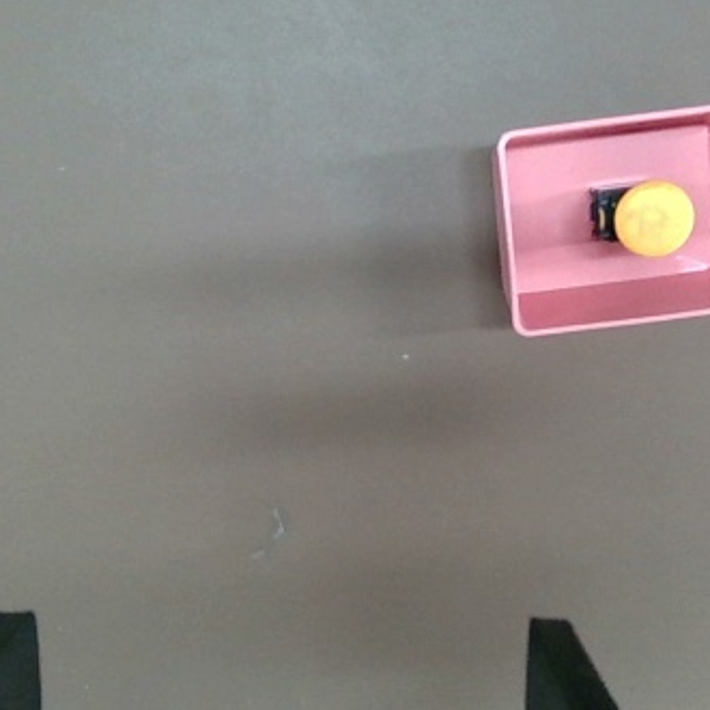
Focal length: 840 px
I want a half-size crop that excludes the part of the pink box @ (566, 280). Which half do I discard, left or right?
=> right
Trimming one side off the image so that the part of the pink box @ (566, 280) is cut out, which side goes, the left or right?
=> right
